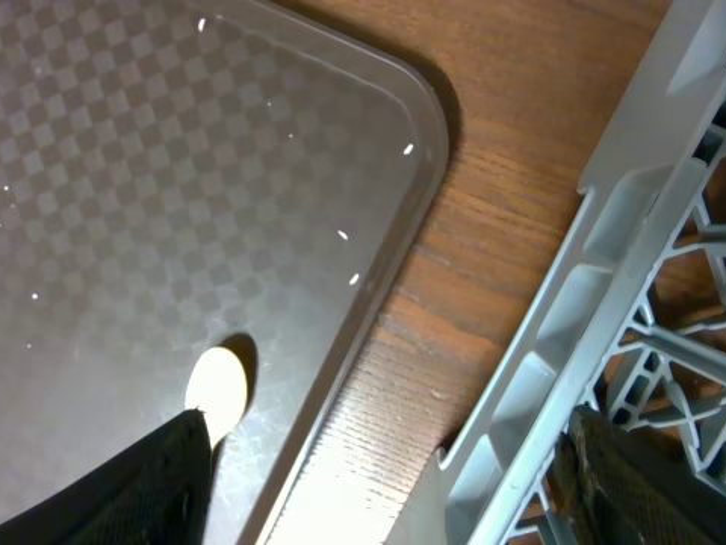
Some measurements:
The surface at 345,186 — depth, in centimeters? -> Around 26.6 cm.
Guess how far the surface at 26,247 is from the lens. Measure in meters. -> Around 0.295 m.
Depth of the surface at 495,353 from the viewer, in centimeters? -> Around 26.2 cm.
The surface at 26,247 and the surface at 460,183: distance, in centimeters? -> Around 25.6 cm.
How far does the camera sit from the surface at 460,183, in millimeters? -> Around 259 mm.
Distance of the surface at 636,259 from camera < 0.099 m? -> No.
